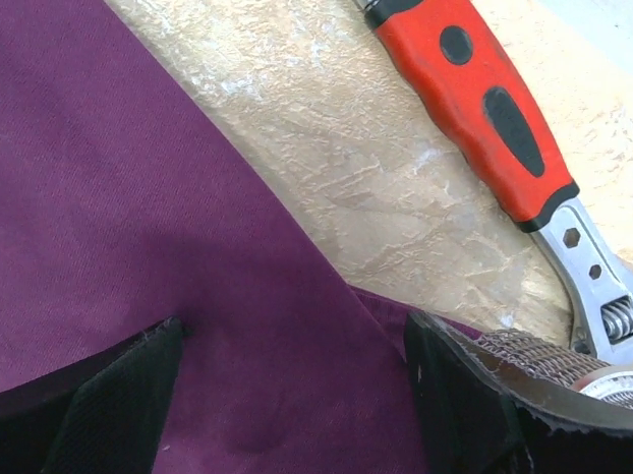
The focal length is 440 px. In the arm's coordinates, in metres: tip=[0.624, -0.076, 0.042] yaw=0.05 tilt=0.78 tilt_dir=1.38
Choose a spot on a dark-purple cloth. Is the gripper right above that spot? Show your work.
Dark-purple cloth: pixel (87, 221)
Where the gripper would land: (295, 313)
Gap right in the image ≈ -0.069 m
Gap up in the image ≈ 0.033 m
Image right, in the arm's axes = (cos(yaw), sin(yaw)) = (cos(0.05), sin(0.05)) = (0.999, 0.050)
Image up, in the arm's axes = (-sin(yaw), cos(yaw)) = (-0.050, 0.999)
Move = gap right × image right + gap up × image up = -0.069 × (0.999, 0.050) + 0.033 × (-0.050, 0.999) = (-0.071, 0.030) m
Goal = tip + move = (0.624, -0.076) + (-0.071, 0.030) = (0.553, -0.046) m
Distance to move = √((-0.071)² + 0.030²) = 0.077 m
Lined up (within 0.02 m)? 0.077 ≥ 0.02, so no
